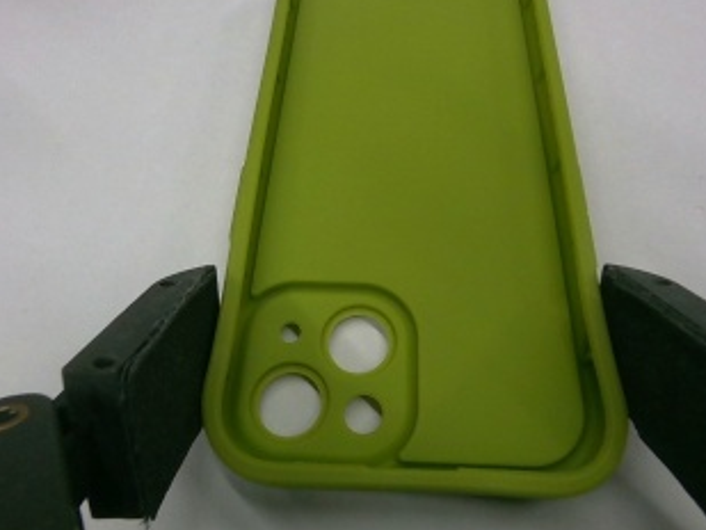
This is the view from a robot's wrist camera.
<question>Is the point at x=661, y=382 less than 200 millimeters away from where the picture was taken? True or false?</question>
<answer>True.</answer>
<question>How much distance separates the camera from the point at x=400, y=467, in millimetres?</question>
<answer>83</answer>
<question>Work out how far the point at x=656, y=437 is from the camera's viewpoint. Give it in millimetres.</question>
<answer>76</answer>
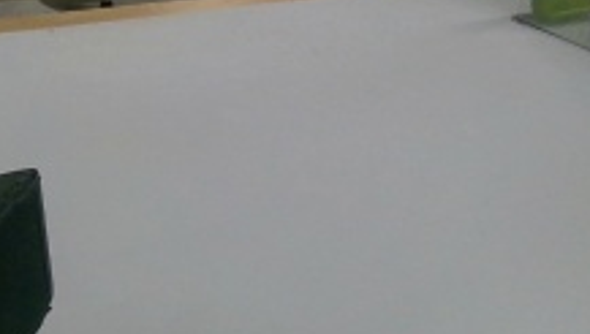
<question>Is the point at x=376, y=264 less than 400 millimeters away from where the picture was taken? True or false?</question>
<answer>True.</answer>
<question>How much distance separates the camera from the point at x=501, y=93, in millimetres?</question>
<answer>388</answer>
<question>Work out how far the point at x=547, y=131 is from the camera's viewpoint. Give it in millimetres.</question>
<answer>346</answer>
